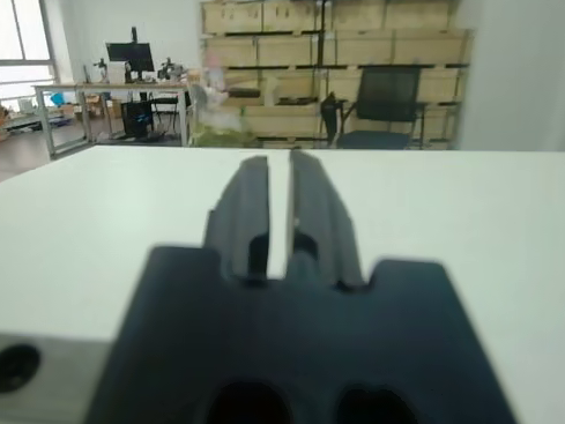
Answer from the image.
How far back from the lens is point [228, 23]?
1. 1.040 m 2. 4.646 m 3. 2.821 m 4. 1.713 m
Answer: 3
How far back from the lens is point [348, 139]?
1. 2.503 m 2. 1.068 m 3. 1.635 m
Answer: 1
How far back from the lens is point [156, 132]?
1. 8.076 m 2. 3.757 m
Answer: 2
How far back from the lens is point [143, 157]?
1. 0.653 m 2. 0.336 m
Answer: 1
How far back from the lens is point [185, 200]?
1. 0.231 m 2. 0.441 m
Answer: 2
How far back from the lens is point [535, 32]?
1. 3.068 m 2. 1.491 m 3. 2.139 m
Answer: 3
